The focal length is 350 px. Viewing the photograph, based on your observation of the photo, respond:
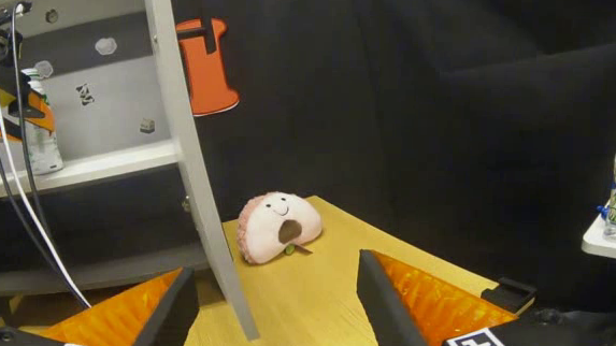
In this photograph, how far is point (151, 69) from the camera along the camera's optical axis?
0.689 meters

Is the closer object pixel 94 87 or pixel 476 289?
pixel 476 289

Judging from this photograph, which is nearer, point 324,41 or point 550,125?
point 550,125

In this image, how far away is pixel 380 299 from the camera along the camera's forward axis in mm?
121

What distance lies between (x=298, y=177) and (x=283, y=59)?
419 millimetres

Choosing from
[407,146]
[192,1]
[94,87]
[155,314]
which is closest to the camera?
[155,314]

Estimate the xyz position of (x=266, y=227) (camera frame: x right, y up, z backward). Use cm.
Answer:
(-9.6, -14.8, -80.6)

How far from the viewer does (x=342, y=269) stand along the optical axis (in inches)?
27.94

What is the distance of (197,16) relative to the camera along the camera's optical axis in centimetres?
84.7

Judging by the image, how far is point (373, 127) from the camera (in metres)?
1.124

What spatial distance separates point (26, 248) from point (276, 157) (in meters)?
0.764

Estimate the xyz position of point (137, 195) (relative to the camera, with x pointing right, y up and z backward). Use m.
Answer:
(-0.403, -0.072, -0.749)

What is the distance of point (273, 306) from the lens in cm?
61.0

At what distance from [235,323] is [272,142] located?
2.056 feet

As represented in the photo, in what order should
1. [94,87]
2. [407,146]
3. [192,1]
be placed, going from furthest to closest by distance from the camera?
[407,146] → [192,1] → [94,87]

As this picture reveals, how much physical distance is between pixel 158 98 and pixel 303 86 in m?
0.462

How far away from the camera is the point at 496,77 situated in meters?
0.752

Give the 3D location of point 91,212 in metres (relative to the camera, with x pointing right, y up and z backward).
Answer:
(-0.518, -0.130, -0.719)

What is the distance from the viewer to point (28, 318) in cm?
47.8

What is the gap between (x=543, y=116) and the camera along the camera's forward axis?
2.233 ft

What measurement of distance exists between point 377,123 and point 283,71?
376 mm

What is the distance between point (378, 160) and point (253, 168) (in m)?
0.428

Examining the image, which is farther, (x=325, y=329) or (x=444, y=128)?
(x=444, y=128)
